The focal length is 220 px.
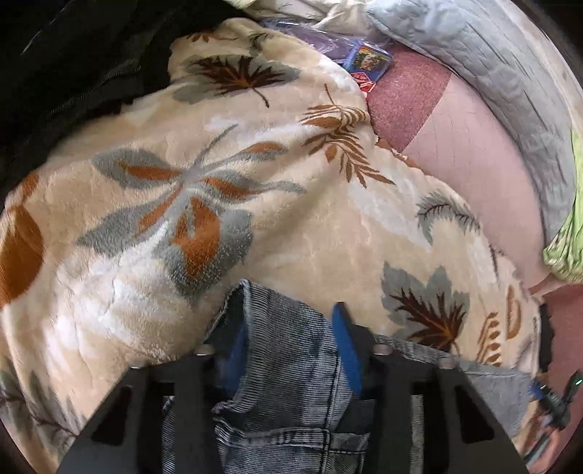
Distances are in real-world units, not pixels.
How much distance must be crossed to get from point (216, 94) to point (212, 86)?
0.054 ft

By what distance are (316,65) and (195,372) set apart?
343 mm

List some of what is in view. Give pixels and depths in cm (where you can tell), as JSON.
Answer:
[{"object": "blue packet", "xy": [368, 60]}, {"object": "cream leaf-print blanket", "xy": [291, 204], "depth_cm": 14.6}, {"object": "black garment", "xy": [73, 65]}, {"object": "pants", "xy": [291, 350], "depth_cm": 10.9}, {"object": "grey quilted pillow", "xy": [491, 73]}]

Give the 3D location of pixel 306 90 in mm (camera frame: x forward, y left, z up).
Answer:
(218, -19, 191)

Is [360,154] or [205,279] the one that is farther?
[360,154]

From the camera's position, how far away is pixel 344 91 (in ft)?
0.80

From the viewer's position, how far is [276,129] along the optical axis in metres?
0.17

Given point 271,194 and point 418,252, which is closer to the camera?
point 271,194

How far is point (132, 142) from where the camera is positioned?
0.13 metres

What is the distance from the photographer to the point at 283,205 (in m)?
0.14

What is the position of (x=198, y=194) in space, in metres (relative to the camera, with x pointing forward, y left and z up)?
(0.123, 0.055, 0.033)

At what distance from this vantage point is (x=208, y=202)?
0.12m

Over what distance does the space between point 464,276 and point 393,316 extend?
0.15 metres

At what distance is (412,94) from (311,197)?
281mm

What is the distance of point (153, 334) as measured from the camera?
7.6 cm

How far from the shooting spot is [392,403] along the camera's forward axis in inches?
1.90

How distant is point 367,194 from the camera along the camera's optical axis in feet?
0.67

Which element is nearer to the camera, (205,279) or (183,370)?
(183,370)
